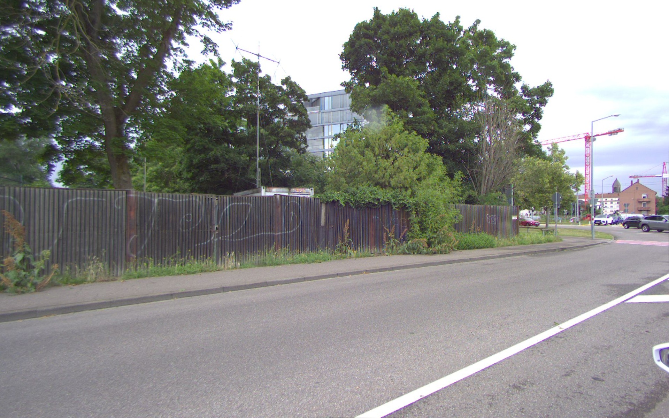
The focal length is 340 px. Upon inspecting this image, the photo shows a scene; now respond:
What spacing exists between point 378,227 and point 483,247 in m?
5.04

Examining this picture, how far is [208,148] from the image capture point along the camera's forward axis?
26.5m

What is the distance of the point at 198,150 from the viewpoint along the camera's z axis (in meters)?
27.3

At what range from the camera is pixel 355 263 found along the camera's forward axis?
10078mm

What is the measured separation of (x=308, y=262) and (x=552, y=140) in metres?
35.5

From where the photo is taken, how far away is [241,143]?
27.6 meters

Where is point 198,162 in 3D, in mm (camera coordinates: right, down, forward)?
(-12180, -4119, 30035)

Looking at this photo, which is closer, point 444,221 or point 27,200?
point 27,200

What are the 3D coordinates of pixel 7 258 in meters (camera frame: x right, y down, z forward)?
(-6.07, 0.83, 6.31)

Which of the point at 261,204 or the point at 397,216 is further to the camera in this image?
the point at 397,216

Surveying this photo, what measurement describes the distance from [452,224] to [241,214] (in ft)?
34.3

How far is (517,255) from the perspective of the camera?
13.0 m

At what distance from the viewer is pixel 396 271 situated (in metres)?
9.18

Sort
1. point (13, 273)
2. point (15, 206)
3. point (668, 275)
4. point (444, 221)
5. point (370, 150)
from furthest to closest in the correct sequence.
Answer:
1. point (370, 150)
2. point (444, 221)
3. point (668, 275)
4. point (15, 206)
5. point (13, 273)

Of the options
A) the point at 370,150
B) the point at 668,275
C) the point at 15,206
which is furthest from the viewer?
the point at 370,150

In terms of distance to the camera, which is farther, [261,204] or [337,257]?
[337,257]

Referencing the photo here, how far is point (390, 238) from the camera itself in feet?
44.6

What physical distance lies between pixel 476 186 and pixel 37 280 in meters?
20.0

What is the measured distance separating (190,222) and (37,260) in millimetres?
3163

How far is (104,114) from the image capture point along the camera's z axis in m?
15.2

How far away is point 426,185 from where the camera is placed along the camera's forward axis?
57.5 feet

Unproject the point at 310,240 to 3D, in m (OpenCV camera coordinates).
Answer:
(-0.90, 0.94, 11.58)

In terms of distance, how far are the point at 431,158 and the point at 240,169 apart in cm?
1627
